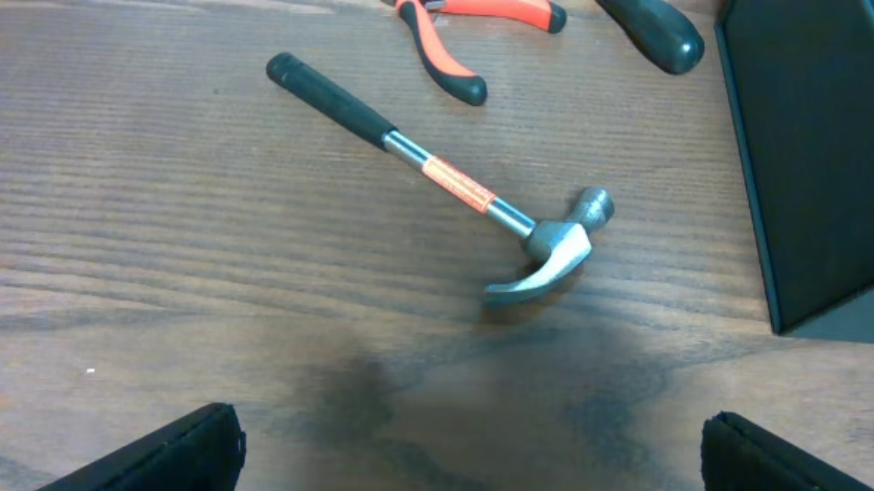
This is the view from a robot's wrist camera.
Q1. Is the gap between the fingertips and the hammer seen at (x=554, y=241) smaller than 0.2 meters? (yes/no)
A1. Yes

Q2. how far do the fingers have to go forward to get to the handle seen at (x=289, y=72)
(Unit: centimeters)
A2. 18.1 centimeters more.

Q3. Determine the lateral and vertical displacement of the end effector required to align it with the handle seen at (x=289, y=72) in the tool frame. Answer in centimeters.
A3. To line the gripper up with the handle seen at (x=289, y=72) in its own frame, it should move 9.1 centimeters left and 5.5 centimeters up.

